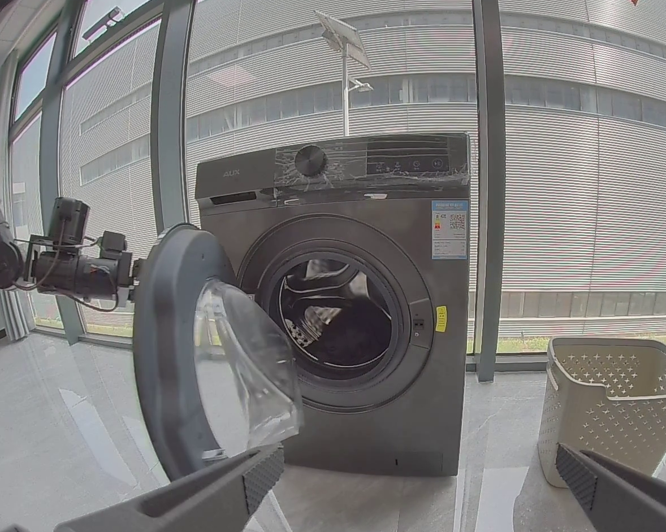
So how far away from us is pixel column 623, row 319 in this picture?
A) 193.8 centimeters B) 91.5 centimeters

B)

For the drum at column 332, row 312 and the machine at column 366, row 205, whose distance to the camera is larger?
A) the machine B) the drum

B)

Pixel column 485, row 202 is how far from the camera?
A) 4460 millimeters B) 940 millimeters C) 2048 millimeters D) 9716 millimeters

B)

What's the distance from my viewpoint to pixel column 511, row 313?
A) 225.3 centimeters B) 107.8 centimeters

B)

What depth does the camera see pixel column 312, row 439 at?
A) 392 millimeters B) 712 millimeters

B)

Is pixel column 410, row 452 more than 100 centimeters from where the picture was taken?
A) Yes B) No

B)

